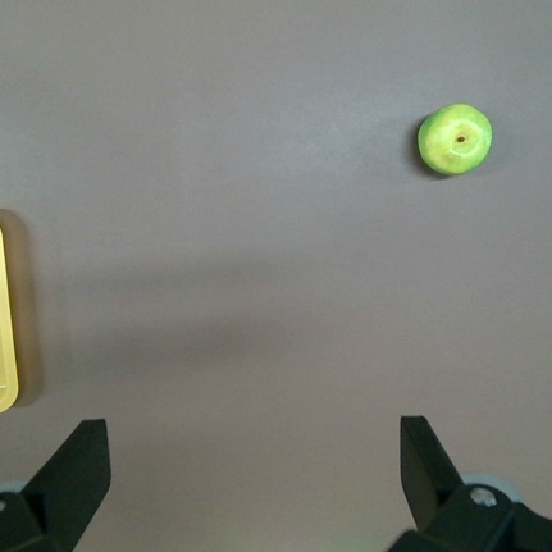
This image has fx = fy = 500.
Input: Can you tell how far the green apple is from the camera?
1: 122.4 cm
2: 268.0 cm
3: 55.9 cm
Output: 3
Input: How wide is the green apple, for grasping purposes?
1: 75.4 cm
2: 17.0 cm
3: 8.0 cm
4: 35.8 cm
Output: 3
